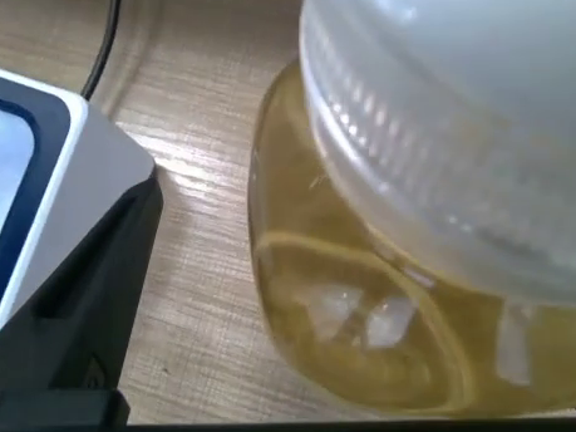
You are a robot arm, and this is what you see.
> Which one's further back, the point at (x=310, y=415) or the point at (x=171, y=33)?
The point at (x=171, y=33) is further.
> Which one's further back, the point at (x=290, y=62) or the point at (x=156, y=406)?
The point at (x=290, y=62) is further.
> Which one's further back, the point at (x=163, y=415) or the point at (x=177, y=43)?
The point at (x=177, y=43) is further.
